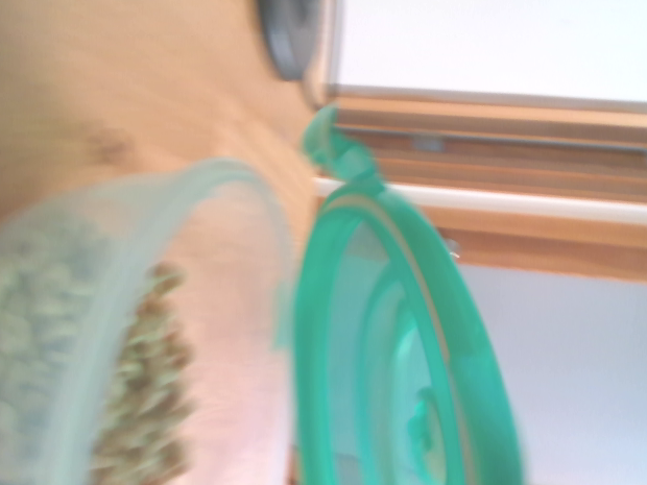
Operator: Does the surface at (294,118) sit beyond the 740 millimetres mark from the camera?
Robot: nope
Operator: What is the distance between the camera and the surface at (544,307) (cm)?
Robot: about 186.2 centimetres
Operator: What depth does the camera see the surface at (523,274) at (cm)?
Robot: about 187.1 centimetres
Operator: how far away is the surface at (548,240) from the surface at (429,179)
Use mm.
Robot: about 402 millimetres
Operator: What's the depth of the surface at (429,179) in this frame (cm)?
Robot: about 176.9 centimetres
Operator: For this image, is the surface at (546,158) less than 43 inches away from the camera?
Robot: nope
